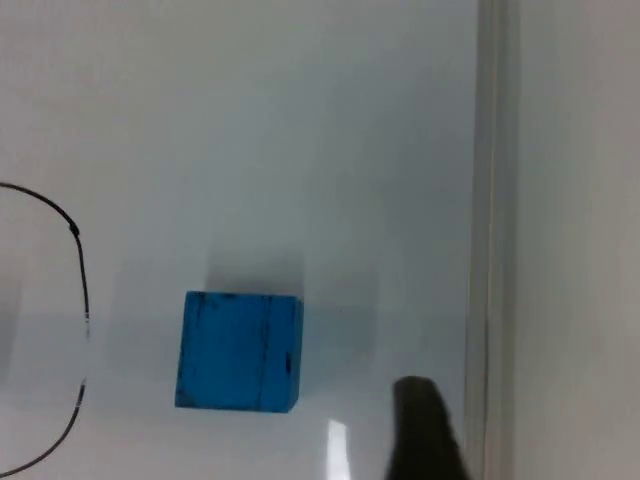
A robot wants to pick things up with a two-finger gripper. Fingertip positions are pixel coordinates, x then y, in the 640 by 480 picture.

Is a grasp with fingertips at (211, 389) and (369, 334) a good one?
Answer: No

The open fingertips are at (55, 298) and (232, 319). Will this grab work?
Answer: No

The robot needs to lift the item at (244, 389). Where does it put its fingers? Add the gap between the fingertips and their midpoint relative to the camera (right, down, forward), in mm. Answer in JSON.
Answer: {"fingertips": [[174, 349], [324, 353]], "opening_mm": 70, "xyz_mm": [-32, 44, 284]}

